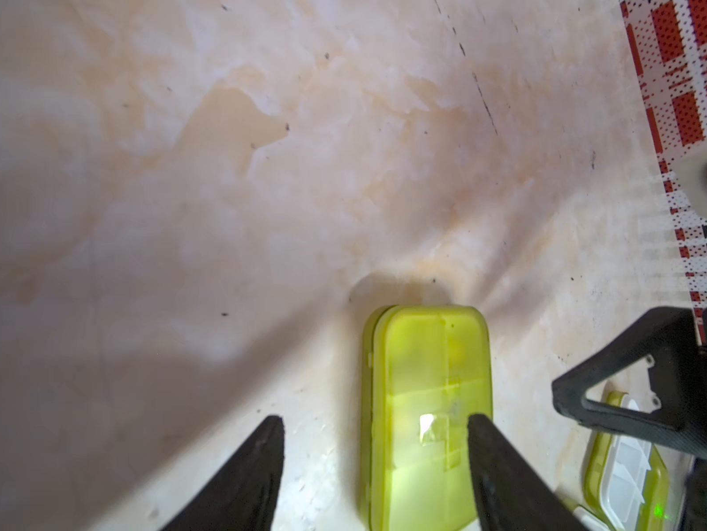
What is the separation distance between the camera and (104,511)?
0.312 feet

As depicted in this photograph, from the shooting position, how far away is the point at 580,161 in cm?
26.6

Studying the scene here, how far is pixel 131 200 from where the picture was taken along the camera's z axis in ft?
0.340

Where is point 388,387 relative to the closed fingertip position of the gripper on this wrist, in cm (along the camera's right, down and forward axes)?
(0.8, -0.2, 2.9)

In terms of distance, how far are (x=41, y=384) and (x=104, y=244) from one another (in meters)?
0.040

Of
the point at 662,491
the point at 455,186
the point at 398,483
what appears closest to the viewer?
the point at 398,483

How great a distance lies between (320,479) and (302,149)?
13.2 cm

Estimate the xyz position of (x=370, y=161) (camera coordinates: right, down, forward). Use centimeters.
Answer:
(0.9, -4.9, 15.1)

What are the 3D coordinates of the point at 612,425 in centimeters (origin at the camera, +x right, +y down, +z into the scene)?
(12.9, 7.5, 14.0)

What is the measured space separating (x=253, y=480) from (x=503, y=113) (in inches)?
9.63

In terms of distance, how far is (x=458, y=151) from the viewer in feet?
0.603

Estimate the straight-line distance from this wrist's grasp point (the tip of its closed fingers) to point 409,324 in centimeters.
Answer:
4.8

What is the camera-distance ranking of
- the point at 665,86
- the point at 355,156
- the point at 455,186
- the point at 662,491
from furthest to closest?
the point at 665,86 → the point at 662,491 → the point at 455,186 → the point at 355,156

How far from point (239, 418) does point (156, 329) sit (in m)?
0.042

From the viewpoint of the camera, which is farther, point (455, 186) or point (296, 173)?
point (455, 186)

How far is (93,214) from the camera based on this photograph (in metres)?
0.099

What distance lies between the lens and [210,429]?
0.359 feet

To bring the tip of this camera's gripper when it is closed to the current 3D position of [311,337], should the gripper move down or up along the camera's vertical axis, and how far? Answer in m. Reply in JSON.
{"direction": "up", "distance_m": 0.021}

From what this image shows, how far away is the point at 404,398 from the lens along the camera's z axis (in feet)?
0.416

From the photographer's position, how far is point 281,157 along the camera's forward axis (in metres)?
0.129

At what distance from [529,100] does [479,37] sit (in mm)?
65

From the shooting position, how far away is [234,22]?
0.123 m

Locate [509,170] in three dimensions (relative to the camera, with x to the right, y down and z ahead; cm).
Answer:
(11.4, -6.5, 20.9)

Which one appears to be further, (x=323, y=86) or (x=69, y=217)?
(x=323, y=86)

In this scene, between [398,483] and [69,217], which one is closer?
[69,217]

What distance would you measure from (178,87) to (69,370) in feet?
0.307

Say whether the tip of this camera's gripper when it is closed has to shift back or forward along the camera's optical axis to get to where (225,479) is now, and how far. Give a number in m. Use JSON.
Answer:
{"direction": "back", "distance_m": 0.025}
